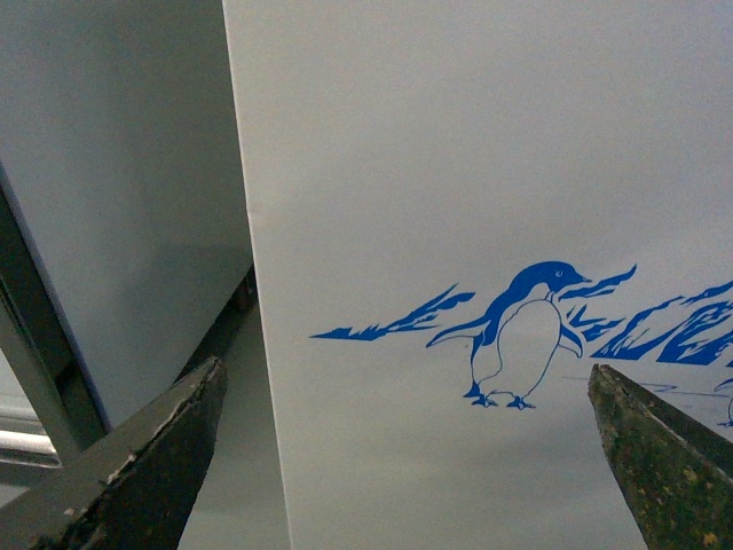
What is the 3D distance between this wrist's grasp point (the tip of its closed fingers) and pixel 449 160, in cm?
15.5

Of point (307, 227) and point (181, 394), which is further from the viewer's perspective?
point (307, 227)

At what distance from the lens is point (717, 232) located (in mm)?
235

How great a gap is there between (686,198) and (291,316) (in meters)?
0.231

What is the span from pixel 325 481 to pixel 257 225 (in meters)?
0.237

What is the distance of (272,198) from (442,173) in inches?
3.69

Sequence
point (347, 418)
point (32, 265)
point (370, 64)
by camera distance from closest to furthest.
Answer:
point (370, 64)
point (347, 418)
point (32, 265)

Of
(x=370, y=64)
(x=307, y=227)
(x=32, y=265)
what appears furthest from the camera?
(x=32, y=265)

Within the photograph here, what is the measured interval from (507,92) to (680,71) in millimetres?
74

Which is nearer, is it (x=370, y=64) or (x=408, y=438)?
(x=370, y=64)

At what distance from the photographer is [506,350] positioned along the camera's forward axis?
28.8 centimetres

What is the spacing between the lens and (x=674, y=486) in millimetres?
76

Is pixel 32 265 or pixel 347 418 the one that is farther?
pixel 32 265

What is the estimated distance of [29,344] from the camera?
1.478ft

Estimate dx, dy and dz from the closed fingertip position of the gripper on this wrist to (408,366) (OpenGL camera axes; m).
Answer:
(0.019, -0.035, -0.204)

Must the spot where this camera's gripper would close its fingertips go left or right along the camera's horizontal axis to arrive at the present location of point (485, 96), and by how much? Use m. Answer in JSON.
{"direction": "right", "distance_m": 0.046}

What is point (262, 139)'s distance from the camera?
0.234 m

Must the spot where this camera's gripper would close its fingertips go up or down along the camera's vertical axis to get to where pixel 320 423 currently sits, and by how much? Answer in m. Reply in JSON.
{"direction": "down", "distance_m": 0.086}

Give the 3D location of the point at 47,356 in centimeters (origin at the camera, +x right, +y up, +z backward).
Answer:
(-33.1, -7.8, -47.0)

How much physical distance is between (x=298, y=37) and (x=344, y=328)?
0.169 metres

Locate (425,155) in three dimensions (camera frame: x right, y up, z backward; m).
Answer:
(0.030, 0.063, -0.229)

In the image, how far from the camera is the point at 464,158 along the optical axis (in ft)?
0.748

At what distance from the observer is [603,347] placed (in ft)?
0.913

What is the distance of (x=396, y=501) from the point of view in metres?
0.385

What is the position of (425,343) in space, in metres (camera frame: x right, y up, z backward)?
(0.038, -0.039, -0.294)

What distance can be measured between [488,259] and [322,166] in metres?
0.105

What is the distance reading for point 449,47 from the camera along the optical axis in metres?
0.202
